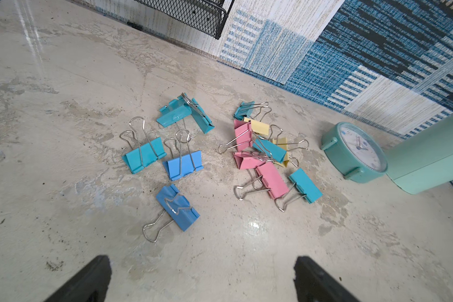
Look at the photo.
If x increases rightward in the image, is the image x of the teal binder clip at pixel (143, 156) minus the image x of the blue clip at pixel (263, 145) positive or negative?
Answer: negative
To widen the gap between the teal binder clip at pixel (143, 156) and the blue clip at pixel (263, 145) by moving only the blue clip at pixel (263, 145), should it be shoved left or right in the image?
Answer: right
